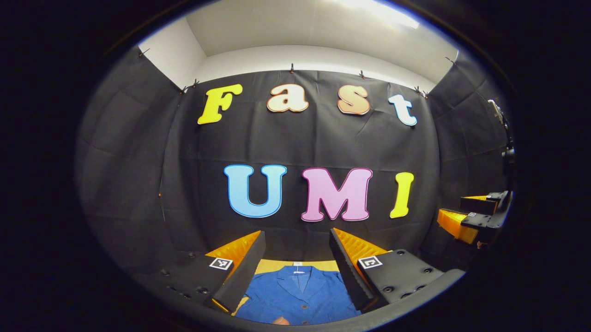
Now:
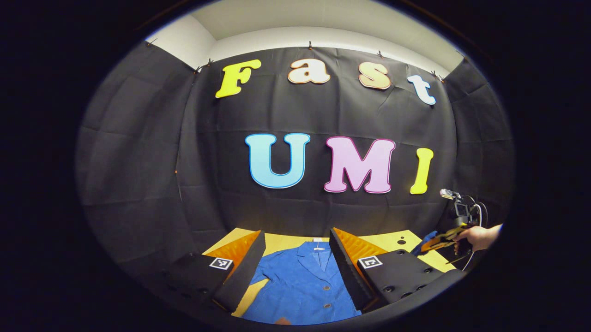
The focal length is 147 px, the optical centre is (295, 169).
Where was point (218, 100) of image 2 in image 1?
[200, 126]
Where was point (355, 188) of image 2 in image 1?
[332, 217]
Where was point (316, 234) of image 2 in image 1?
[297, 258]
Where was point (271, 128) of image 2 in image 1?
[249, 159]
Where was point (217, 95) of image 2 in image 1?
[199, 121]
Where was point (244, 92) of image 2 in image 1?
[224, 120]
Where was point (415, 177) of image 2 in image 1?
[395, 201]
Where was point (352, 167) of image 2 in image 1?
[329, 197]
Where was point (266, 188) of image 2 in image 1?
[245, 217]
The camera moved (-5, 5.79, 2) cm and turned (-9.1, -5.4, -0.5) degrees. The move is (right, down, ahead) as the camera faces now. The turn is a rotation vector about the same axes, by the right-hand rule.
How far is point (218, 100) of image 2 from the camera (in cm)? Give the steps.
Same point in image 1: (200, 126)
Lens distortion: too large to triangulate
Depth by eye ≈ 78.0 cm
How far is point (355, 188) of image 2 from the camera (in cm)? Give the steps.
Same point in image 1: (332, 217)
Lens distortion: too large to triangulate
Depth by eye ≈ 71.1 cm
